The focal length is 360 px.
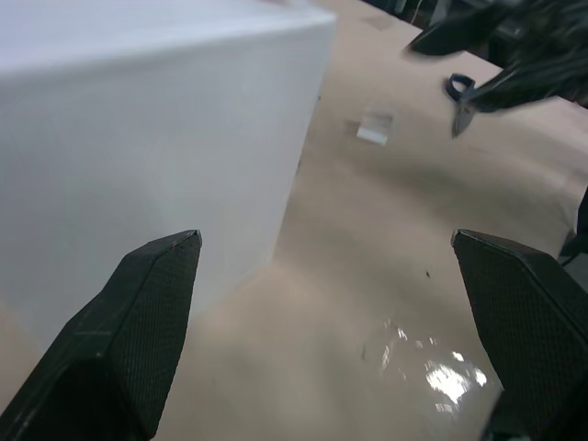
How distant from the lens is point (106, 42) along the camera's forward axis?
0.071m

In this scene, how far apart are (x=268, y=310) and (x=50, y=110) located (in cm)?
13.6

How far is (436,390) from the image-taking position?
176mm

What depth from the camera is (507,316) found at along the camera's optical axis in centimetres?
7.4

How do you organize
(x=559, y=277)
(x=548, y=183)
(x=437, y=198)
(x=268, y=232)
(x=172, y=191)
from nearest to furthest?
(x=559, y=277) → (x=172, y=191) → (x=268, y=232) → (x=437, y=198) → (x=548, y=183)

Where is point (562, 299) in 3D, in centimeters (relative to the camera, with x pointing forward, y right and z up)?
(6.2, 4.6, -1.4)

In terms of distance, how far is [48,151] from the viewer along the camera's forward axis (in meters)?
0.072

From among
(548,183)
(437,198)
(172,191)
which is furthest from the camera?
(548,183)

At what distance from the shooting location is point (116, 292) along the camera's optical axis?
6.4cm

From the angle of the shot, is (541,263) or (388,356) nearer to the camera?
(541,263)

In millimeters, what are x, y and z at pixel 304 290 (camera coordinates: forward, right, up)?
(195, 5, -39)

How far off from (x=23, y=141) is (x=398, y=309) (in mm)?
183

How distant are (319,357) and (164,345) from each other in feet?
0.375

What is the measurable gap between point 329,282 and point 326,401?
0.207ft

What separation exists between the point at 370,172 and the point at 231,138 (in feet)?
0.608

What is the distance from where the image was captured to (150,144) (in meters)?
0.091

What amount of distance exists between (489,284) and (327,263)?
0.429 ft

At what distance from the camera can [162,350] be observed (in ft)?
0.233

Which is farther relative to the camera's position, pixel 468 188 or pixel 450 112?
pixel 450 112

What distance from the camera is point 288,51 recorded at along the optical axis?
0.110 meters

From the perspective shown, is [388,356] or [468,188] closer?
[388,356]

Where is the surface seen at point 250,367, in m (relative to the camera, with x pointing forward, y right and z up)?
(0.161, -0.020, -0.066)

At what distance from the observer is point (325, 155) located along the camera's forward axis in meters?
0.282
